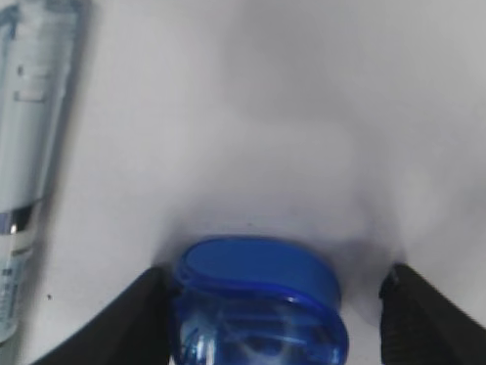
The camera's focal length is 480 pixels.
So is the pen left of the fingers, or right of them? Left, as far as I can tell.
In the picture from the camera on the wrist, what's the up/down difference between the pen and the gripper's direction line in inches? Nudge it 1.2 inches up.
Give me the fingertip distance to the blue pencil sharpener. Answer in inches. The gap is 0.9 inches.
